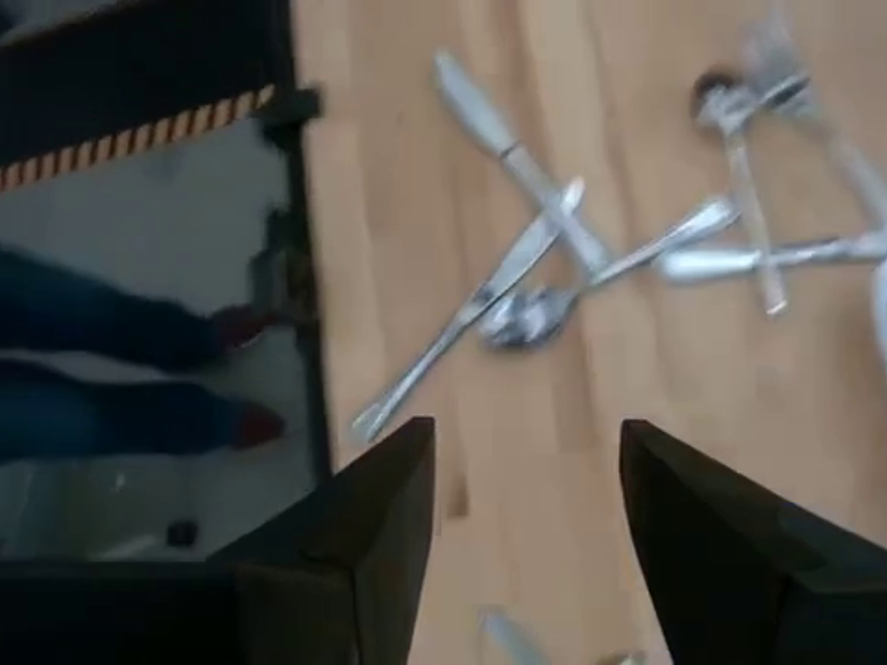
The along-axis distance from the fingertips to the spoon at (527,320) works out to 10.7 inches.
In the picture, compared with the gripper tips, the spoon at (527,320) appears higher.
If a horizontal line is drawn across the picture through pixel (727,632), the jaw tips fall above it.
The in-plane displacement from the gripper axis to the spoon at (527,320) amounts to 1.0 inches to the right and 2.8 inches down.
